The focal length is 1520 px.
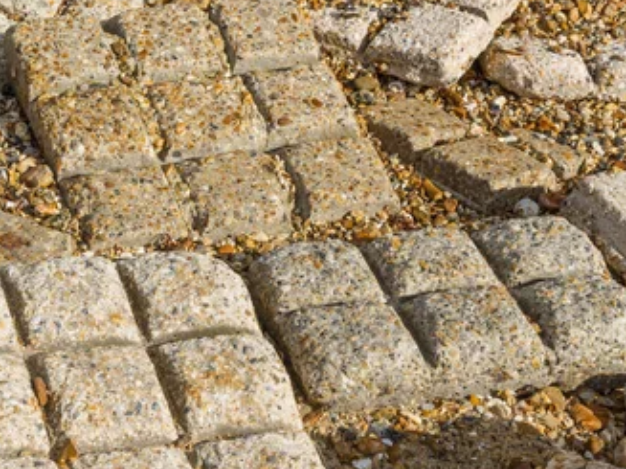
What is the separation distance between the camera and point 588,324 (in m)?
4.18

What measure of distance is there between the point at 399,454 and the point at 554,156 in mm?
1478

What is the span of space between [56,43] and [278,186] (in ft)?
2.94

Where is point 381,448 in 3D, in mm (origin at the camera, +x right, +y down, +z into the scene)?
(177, 553, 3943)

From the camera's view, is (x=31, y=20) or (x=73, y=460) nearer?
(x=73, y=460)

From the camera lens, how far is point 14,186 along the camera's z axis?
460 centimetres

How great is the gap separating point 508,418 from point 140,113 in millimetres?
1502

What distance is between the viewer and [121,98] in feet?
15.5

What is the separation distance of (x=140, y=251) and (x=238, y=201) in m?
0.34

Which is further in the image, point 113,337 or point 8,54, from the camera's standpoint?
point 8,54

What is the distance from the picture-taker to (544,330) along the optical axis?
4.19 metres

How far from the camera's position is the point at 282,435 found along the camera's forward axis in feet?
12.4

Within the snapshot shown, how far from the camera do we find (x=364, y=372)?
13.0 feet

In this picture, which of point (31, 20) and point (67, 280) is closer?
point (67, 280)

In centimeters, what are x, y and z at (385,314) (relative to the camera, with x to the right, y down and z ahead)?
(20, 22, 413)

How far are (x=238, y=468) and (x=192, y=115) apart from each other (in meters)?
1.44

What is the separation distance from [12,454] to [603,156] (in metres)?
2.41

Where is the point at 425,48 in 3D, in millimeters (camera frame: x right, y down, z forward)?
(381, -629, 5175)

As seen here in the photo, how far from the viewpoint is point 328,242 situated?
438cm

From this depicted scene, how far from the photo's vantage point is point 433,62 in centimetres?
516

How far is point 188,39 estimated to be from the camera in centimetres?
497
